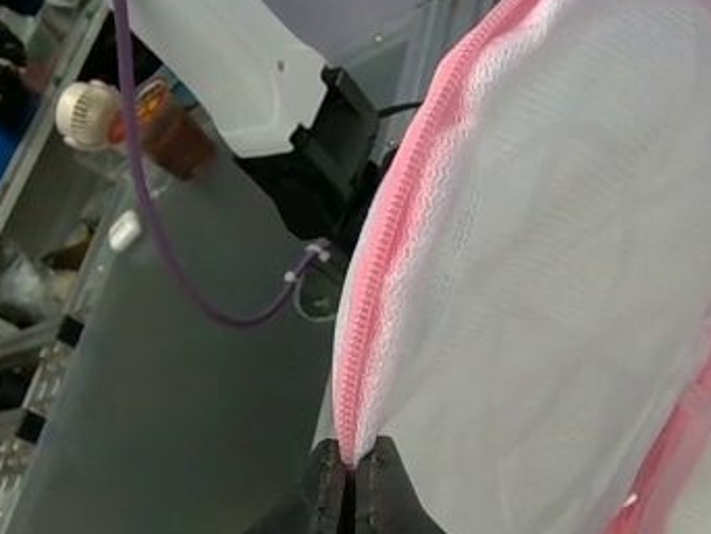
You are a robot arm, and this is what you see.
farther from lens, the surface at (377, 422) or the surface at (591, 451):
surface at (591, 451)
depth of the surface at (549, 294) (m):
0.168
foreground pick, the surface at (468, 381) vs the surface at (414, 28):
surface at (468, 381)
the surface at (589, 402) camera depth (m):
0.188
